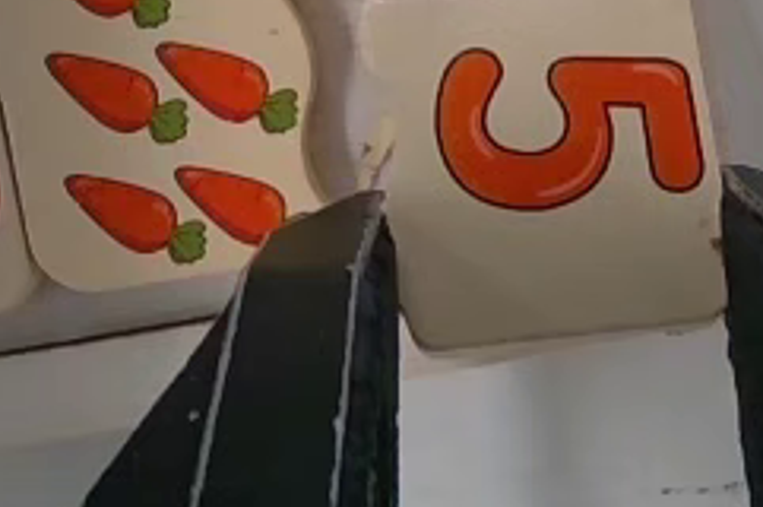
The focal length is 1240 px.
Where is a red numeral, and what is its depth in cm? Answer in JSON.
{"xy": [552, 175], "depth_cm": 9.5}
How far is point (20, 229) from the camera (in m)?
0.112
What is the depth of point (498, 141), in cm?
9.7
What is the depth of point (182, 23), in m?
0.109
